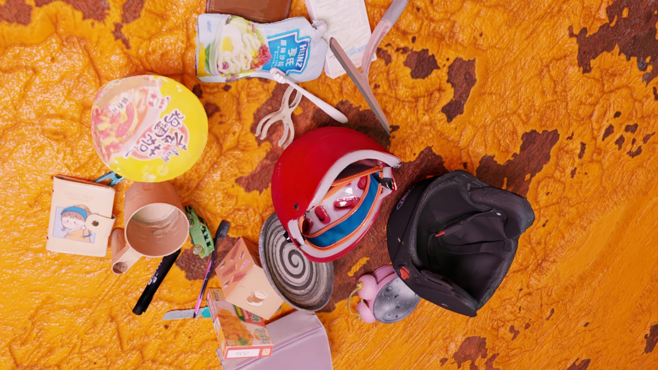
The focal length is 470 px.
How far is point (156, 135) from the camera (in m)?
0.568
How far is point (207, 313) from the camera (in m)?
0.848
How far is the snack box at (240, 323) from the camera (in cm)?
78.4
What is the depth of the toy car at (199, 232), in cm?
75.3
